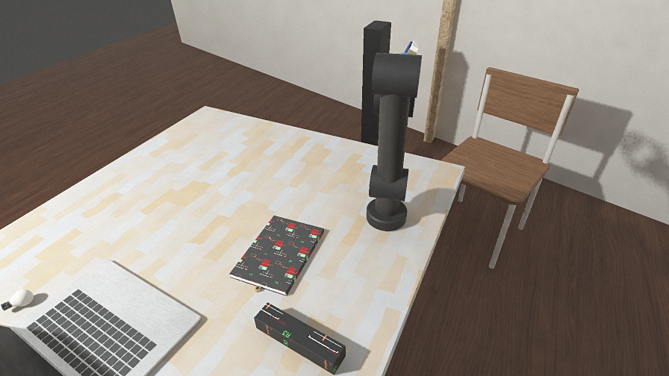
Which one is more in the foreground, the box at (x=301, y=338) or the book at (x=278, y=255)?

Should be the box.

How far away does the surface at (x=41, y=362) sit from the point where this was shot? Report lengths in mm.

I'd say 705 mm.

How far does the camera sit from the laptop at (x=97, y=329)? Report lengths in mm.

It's about 784 mm away.

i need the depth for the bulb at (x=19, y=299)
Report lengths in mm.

Somewhere near 826 mm.

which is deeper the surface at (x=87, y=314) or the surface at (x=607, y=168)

The surface at (x=607, y=168) is deeper.

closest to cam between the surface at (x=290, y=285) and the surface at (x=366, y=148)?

The surface at (x=290, y=285) is closer to the camera.

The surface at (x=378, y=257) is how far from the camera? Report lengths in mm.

About 936 mm from the camera.

